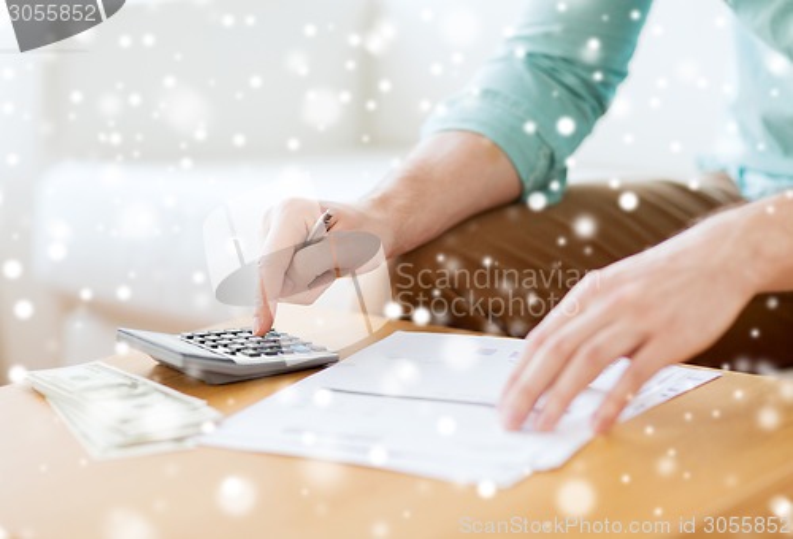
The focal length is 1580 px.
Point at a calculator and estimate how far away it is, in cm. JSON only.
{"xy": [229, 352], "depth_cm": 114.0}
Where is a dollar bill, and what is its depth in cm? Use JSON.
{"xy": [122, 409], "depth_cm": 105.6}
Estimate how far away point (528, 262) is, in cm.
138.2
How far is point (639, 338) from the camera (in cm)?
102.6
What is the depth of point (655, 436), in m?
1.012
